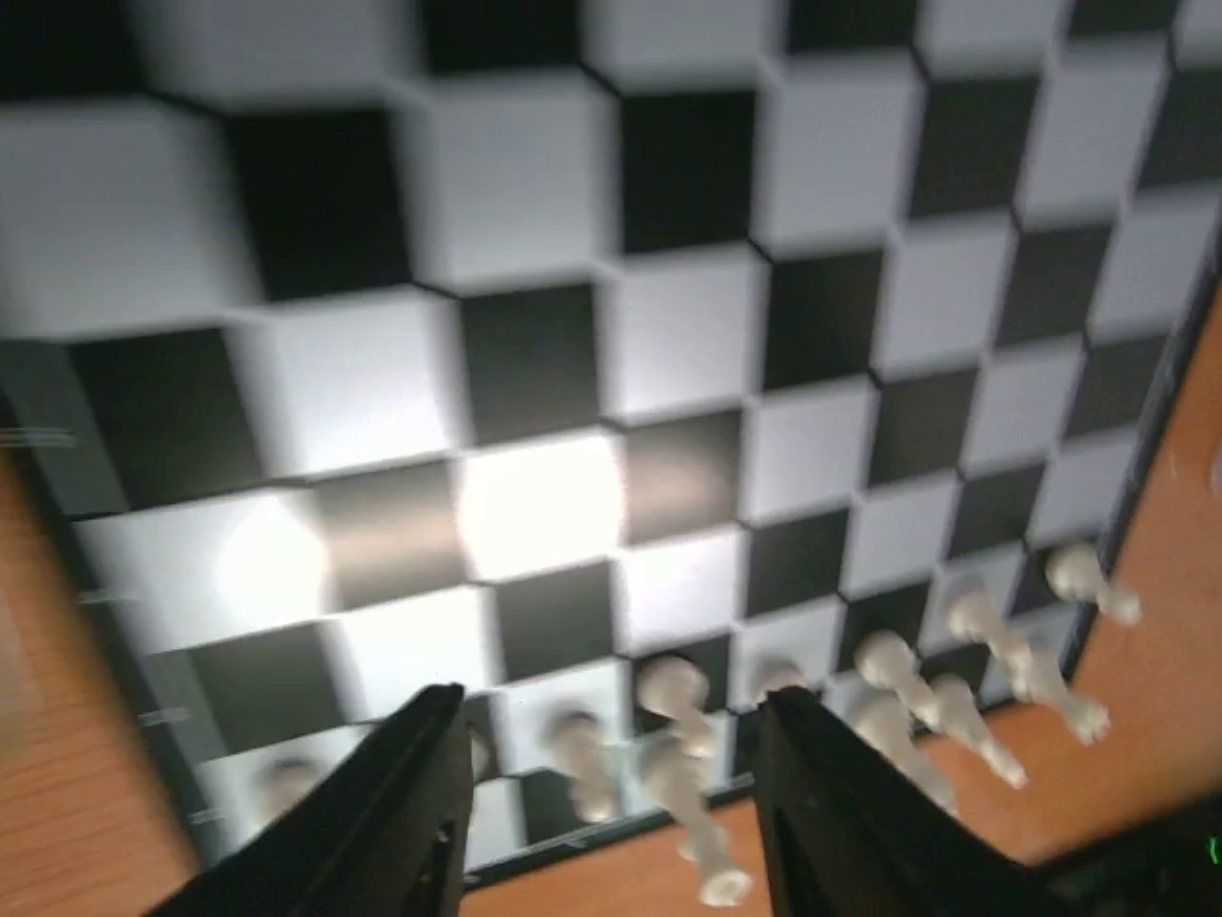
The segment joining the cream-white rook seen at (884, 726) and the cream-white pawn seen at (575, 736) has a length of 99 mm.
The distance from the camera to the white pawn seen at (673, 688) is 191 mm.
The cream-white pawn seen at (575, 736) is approximately 11 mm in width.
For the cream-white rook seen at (884, 726) versus the cream-white pawn seen at (575, 736), closer to the camera is the cream-white pawn.
